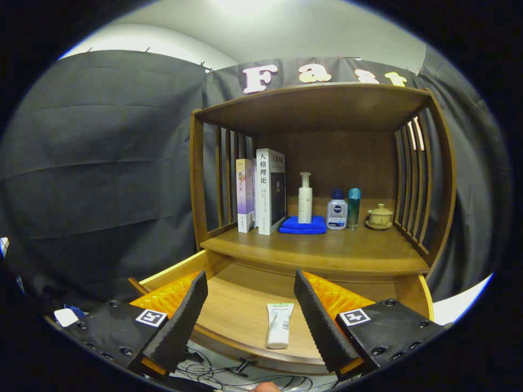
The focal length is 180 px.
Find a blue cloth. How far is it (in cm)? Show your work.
Location: (292, 227)
Edge pixels: (281, 225), (325, 224)
Size in pixels = √((325 − 281)² + (225 − 224)²) = 44 px
True size ≈ 12.5 cm
Depth = focal length × true size ÷ size in pixels = 180 × 12.5 ÷ 44 = 51.1 cm
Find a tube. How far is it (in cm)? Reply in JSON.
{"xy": [280, 311], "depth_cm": 28.9}
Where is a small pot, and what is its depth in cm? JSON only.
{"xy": [379, 214], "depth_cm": 43.6}
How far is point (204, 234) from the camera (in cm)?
44.9
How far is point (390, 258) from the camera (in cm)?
27.1
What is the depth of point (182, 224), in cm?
95.1
